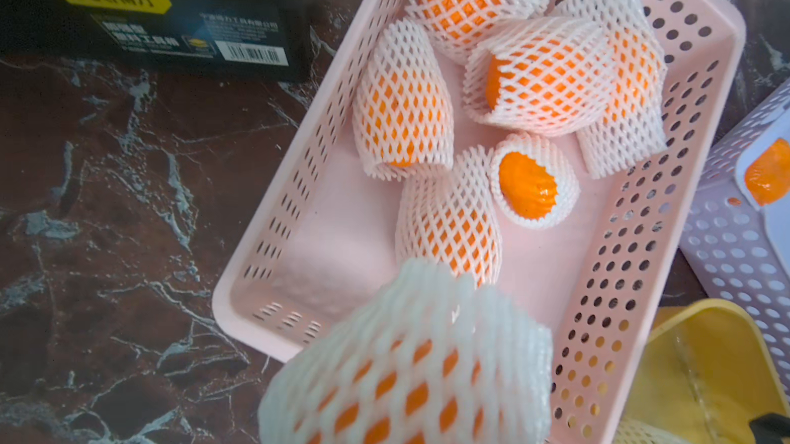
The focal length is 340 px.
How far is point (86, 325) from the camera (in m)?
0.236
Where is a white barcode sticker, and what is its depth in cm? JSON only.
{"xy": [251, 54], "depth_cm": 22.6}
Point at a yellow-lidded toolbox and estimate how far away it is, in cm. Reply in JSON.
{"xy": [166, 24], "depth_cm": 19.8}
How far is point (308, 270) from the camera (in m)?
0.263
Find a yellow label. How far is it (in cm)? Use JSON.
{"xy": [108, 0], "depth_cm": 18.0}
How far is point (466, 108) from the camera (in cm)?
28.3
